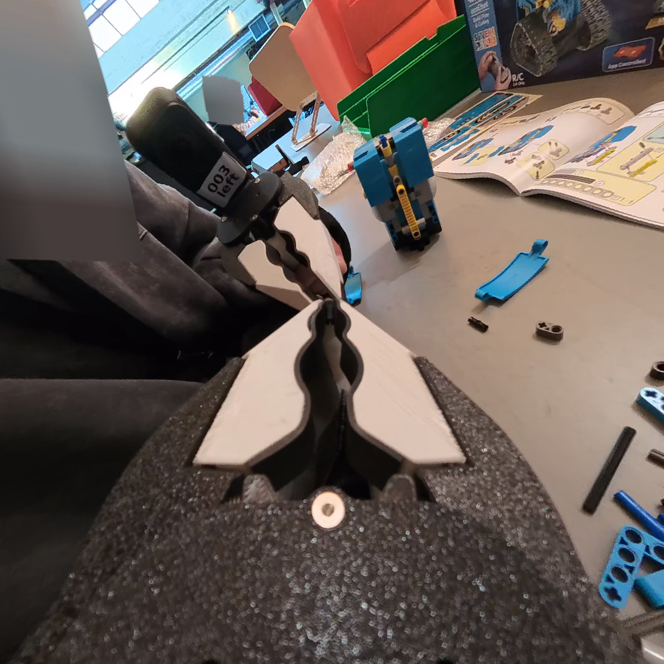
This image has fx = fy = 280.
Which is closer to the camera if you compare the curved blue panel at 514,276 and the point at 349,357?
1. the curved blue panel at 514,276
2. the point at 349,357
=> 2
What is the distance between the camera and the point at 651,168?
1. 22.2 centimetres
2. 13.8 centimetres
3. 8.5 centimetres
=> 1
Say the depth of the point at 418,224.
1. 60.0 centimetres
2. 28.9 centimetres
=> 2
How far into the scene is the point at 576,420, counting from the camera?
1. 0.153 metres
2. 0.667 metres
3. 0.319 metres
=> 1
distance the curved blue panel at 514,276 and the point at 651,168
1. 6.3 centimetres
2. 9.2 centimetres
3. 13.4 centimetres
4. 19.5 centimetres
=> 3
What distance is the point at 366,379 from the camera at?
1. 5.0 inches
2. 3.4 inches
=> 2
